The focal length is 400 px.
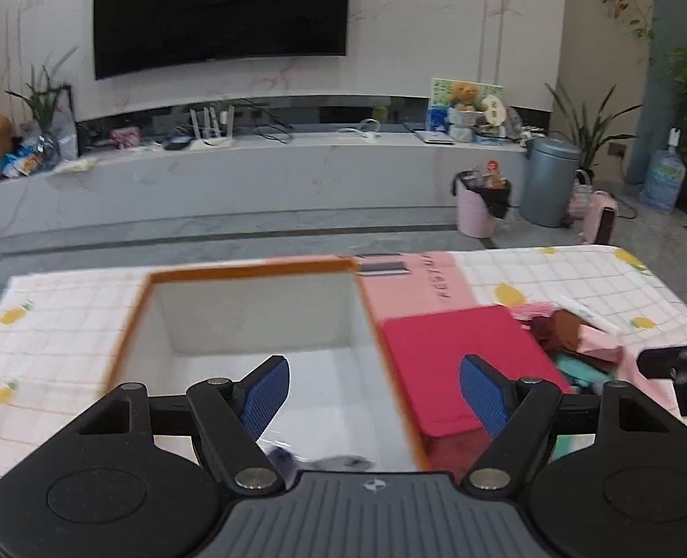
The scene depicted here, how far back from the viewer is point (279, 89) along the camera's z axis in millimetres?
1713

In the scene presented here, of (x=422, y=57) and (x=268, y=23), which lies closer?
(x=268, y=23)

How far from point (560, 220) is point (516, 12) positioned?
1.104 meters

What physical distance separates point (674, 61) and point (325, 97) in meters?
2.295

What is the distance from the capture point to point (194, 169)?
161.0 cm

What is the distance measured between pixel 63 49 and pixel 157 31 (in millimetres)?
598

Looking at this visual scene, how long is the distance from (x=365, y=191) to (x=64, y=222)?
1.521 meters

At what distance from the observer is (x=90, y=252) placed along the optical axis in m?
1.474

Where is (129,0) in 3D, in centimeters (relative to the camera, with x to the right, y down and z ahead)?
(-99.3, -122.1, 126.6)

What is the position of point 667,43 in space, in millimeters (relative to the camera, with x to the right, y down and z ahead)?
(2075, -1533, 1593)

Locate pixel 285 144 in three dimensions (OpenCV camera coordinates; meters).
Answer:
(-0.256, -0.571, 1.633)

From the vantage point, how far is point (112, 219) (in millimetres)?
1676

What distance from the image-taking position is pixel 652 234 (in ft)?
5.598

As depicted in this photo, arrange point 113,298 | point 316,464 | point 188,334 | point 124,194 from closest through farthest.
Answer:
point 316,464
point 188,334
point 113,298
point 124,194

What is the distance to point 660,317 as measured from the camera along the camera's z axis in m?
0.468

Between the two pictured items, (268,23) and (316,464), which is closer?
(316,464)

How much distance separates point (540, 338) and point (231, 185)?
1.530 meters

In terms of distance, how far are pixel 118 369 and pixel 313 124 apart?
1765mm

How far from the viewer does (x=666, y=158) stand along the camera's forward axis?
6.127 feet

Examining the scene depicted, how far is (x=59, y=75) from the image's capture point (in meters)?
1.459

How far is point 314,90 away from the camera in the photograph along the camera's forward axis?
1.734 metres

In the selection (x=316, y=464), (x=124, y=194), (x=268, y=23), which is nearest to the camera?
(x=316, y=464)
